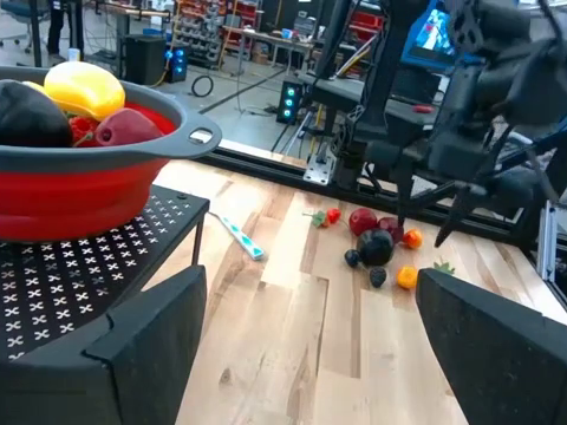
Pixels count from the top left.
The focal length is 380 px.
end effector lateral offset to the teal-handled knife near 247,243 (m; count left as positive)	0.052
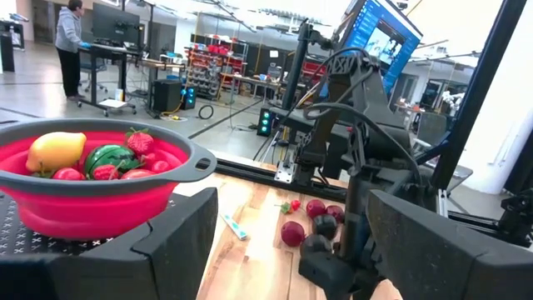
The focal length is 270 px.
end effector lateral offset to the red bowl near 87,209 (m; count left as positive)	0.157
